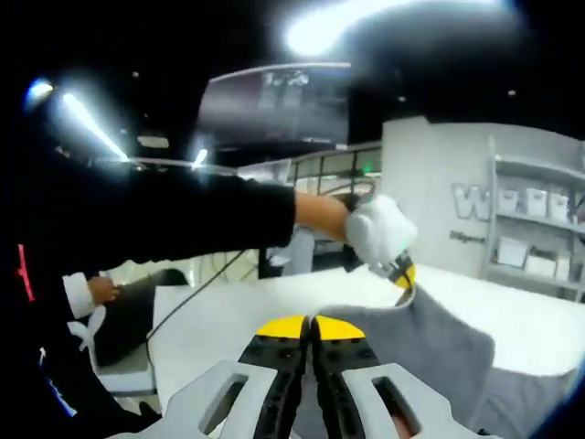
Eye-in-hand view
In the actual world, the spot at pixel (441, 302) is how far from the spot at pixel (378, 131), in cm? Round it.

Around 336 centimetres.

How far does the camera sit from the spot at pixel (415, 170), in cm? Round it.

I'd say 237 centimetres.

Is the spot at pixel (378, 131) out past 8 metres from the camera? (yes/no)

No.

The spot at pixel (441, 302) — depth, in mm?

I'd estimate 473 millimetres.

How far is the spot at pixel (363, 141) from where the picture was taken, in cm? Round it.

Around 357 centimetres.

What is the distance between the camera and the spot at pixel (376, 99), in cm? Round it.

Estimated at 221 centimetres.

